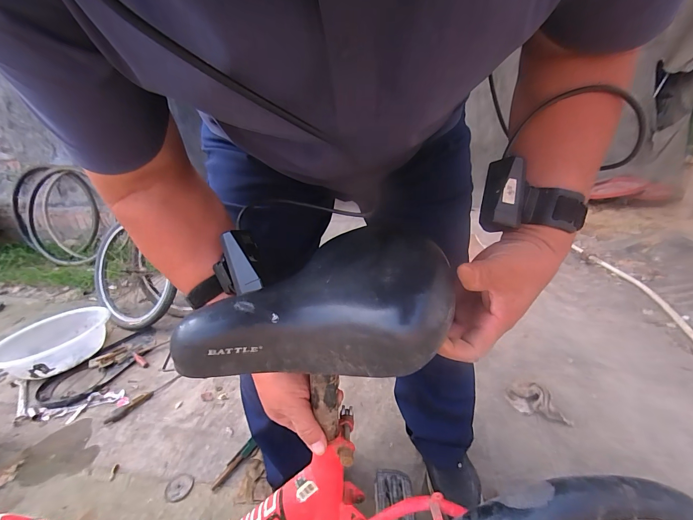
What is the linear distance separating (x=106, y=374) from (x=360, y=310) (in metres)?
1.179

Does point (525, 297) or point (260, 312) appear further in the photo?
point (525, 297)

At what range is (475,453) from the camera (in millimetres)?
735

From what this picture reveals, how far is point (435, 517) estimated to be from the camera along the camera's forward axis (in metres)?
0.429

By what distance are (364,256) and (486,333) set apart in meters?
0.127

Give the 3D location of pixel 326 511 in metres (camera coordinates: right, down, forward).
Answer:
(-0.024, 0.295, 0.376)

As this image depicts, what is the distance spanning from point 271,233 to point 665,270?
1.634 m

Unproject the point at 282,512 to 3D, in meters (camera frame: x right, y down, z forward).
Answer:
(-0.075, 0.297, 0.377)

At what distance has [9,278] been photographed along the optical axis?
1673mm

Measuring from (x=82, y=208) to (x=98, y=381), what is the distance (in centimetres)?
147.0

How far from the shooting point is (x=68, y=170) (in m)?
1.835

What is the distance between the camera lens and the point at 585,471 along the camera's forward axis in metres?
0.671

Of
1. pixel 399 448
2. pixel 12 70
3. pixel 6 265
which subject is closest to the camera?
pixel 12 70

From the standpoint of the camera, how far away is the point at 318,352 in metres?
0.257

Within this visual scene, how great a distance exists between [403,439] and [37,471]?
3.004ft

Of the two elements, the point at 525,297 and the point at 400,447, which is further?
the point at 400,447

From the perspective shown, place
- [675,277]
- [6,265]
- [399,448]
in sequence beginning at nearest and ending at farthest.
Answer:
[399,448] → [675,277] → [6,265]

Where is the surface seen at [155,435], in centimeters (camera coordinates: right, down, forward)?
(-49.4, 45.4, 82.9)

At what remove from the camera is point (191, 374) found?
247 mm

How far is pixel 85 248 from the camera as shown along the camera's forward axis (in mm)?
1975

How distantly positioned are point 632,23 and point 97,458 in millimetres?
1181

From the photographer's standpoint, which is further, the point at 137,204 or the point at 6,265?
the point at 6,265

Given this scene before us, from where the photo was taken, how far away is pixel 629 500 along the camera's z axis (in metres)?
0.388
